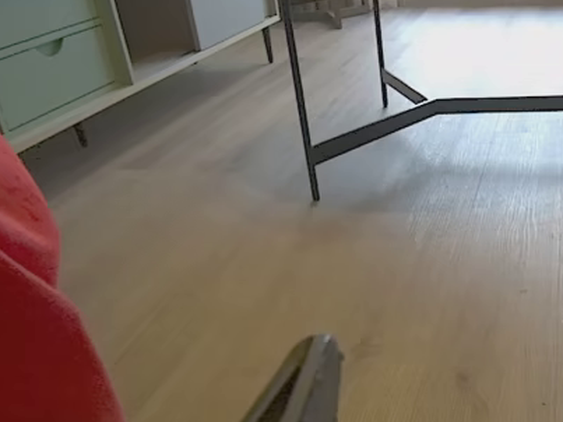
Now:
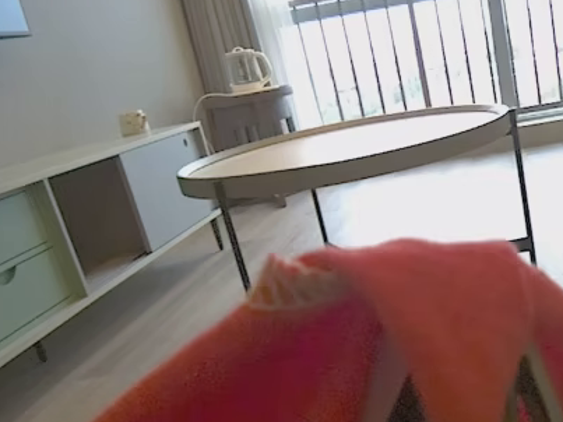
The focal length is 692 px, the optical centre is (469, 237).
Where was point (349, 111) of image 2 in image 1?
out of view
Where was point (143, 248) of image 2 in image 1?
[192, 44]
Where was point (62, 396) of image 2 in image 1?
[103, 175]
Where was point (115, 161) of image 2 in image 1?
out of view
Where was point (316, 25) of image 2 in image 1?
out of view
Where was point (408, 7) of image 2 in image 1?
out of view
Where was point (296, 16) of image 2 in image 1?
out of view
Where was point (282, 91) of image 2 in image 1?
out of view
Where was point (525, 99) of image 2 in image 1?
out of view
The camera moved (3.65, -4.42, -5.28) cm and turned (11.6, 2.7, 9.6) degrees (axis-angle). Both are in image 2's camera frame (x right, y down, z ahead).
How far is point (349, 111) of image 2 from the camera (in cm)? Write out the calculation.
Same point in image 1: out of view, so can't triangulate
Estimated depth ≈ 385.1 cm
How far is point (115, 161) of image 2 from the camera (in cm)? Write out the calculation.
Same point in image 1: out of view, so can't triangulate
Estimated depth ≈ 200.9 cm
